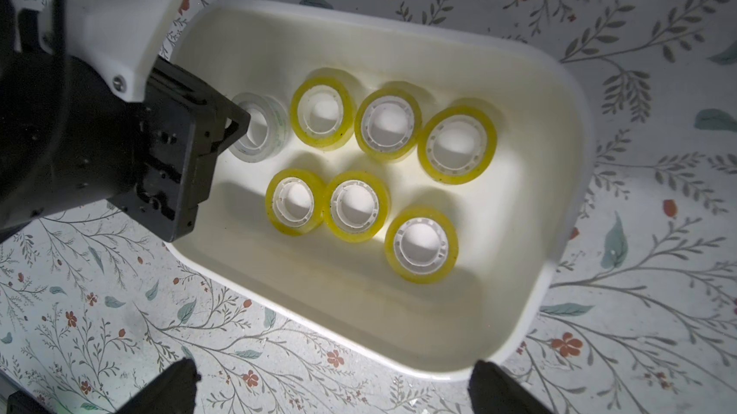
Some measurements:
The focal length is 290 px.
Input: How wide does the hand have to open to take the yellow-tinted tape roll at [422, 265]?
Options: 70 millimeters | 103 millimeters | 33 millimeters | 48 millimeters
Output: 48 millimeters
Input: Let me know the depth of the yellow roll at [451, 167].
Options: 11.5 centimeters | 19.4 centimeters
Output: 19.4 centimeters
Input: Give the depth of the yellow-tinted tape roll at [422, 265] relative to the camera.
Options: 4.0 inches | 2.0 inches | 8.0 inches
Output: 8.0 inches
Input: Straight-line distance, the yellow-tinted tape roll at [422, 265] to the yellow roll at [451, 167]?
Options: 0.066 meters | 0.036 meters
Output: 0.066 meters
